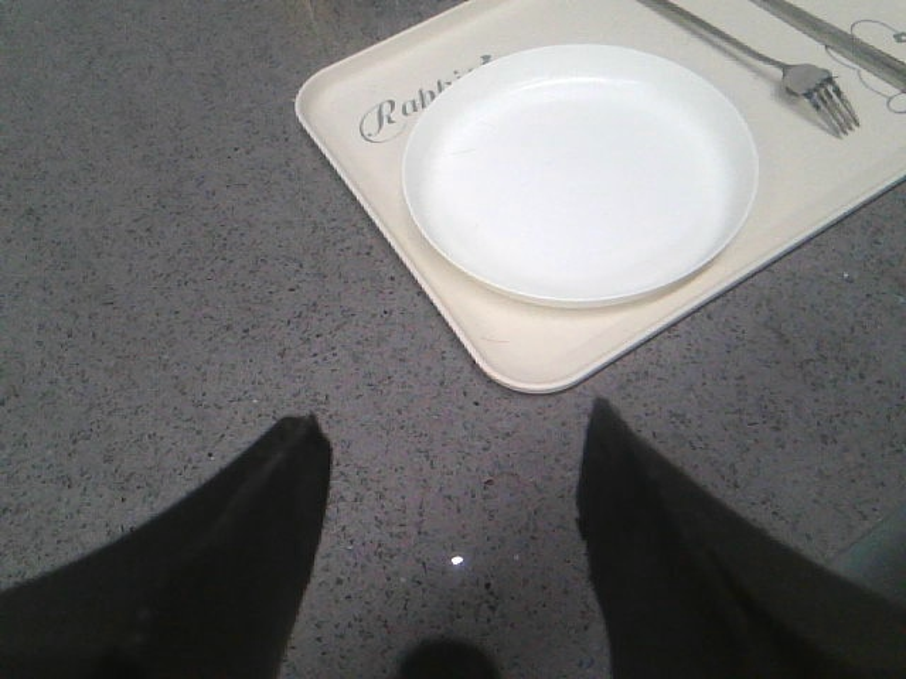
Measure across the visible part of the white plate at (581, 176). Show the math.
Physical size ~ 18.2 cm
Edge pixels: (402, 176), (756, 176)
Apparent size = 756 - 402 = 354 px
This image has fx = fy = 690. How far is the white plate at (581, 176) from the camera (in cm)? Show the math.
Depth = focal length * physical size / apparent size = 690 * 18.2 / 354 = 35.5 cm
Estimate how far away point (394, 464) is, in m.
0.308
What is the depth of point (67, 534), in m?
0.307
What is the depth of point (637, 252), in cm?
35.1
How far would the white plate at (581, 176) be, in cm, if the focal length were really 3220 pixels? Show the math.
Depth = focal length * physical size / apparent size = 3220 * 18.2 / 354 = 165.5 cm
